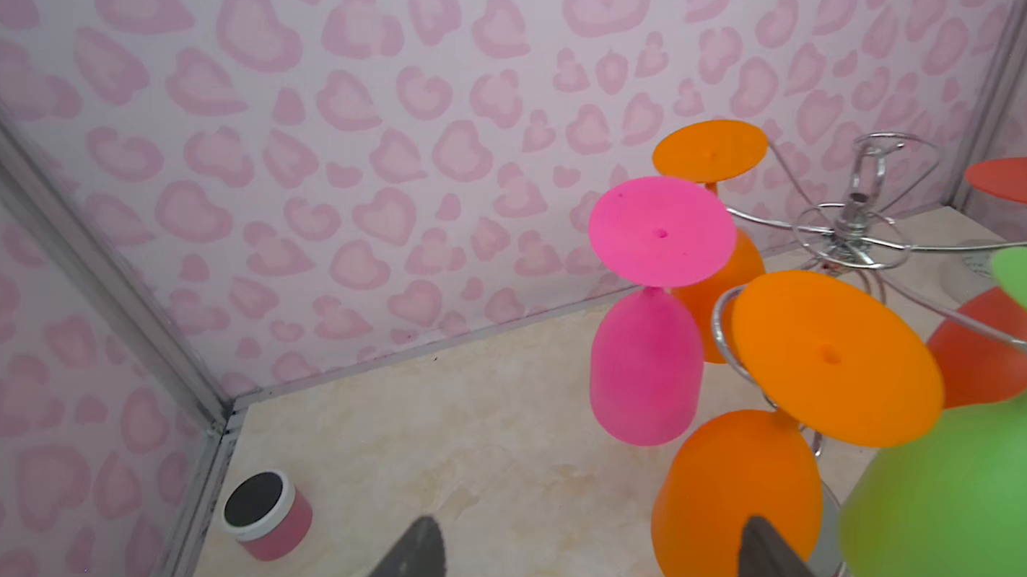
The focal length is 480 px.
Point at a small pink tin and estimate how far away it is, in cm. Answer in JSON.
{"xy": [264, 518], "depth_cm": 45.9}
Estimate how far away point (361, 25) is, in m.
0.494
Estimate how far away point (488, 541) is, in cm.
47.7
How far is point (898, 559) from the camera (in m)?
0.233
